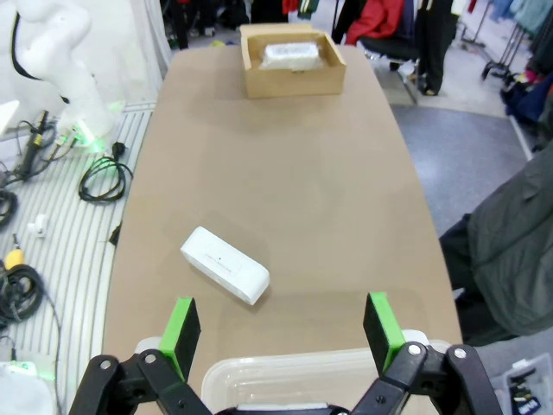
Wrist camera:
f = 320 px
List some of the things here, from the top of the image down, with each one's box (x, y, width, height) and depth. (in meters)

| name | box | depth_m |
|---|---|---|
| red jacket | [346, 0, 58, 45] | 1.880 |
| clothes rack | [481, 23, 45, 59] | 2.529 |
| brown cardboard box | [240, 24, 106, 75] | 0.722 |
| black chair | [358, 37, 61, 68] | 1.869 |
| white plastic package | [259, 42, 64, 29] | 0.761 |
| white rectangular box | [181, 227, 89, 78] | 0.431 |
| clear plastic container | [201, 348, 236, 67] | 0.419 |

